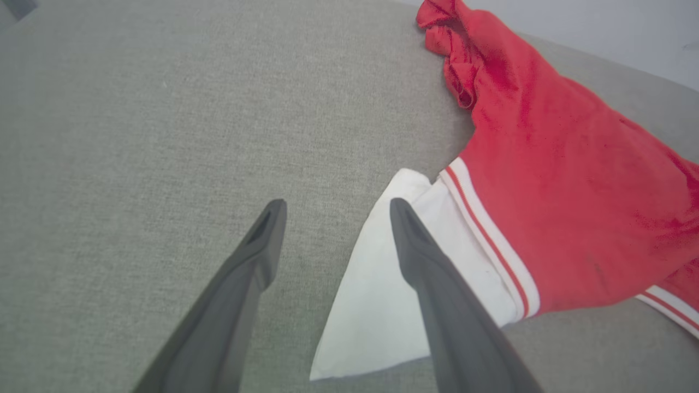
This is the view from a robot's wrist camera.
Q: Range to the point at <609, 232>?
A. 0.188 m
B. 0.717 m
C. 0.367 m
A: A
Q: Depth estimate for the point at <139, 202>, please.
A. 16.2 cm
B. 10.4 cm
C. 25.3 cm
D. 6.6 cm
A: A
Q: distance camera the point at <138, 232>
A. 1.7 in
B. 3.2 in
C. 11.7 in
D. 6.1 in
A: D
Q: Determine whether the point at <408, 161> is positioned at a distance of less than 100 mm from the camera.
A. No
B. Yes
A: A
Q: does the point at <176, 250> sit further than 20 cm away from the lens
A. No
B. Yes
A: A
